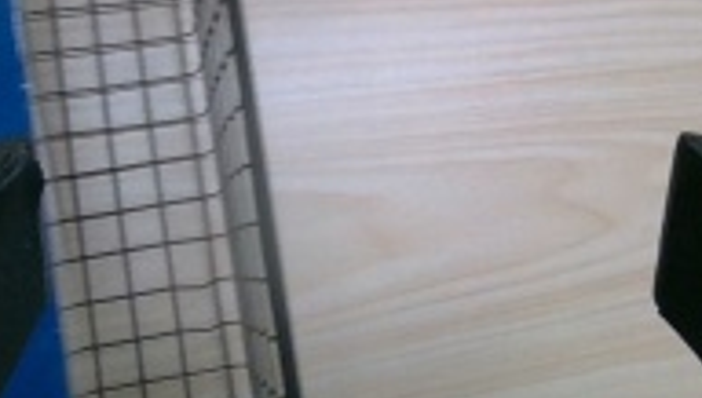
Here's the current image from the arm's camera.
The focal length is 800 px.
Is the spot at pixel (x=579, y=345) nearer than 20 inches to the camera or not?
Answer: yes
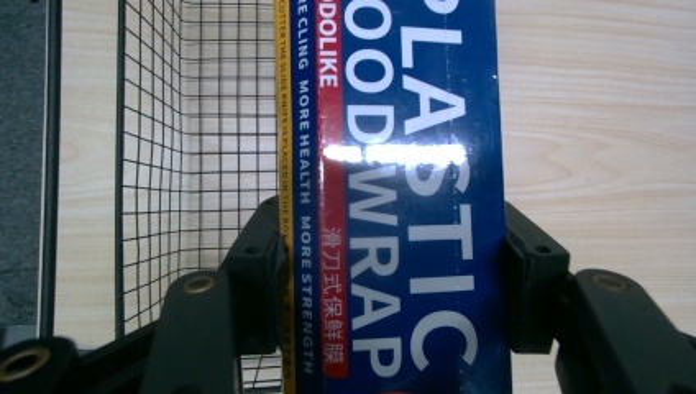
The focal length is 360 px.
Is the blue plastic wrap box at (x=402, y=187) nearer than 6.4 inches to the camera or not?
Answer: yes
